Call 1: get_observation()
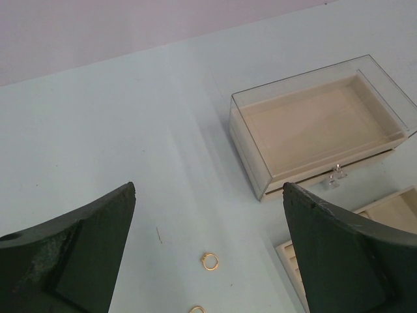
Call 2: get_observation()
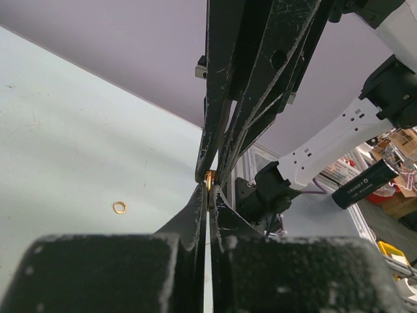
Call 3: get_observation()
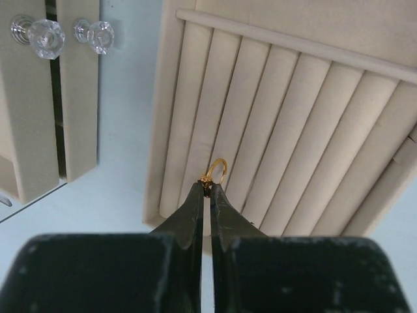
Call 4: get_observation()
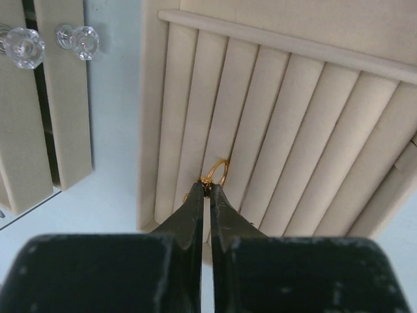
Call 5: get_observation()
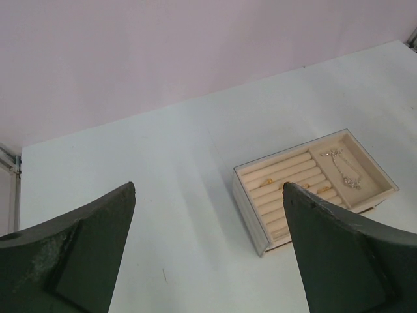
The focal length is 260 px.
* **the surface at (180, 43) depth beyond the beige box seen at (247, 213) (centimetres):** 8
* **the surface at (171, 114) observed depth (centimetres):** 63
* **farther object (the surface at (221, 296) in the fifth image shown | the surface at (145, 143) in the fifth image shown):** surface at (145, 143) in the fifth image shown
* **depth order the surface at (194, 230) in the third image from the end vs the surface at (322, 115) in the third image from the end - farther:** surface at (322, 115) in the third image from the end
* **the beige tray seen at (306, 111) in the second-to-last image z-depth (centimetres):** 12
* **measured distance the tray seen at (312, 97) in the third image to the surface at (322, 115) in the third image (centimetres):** 1
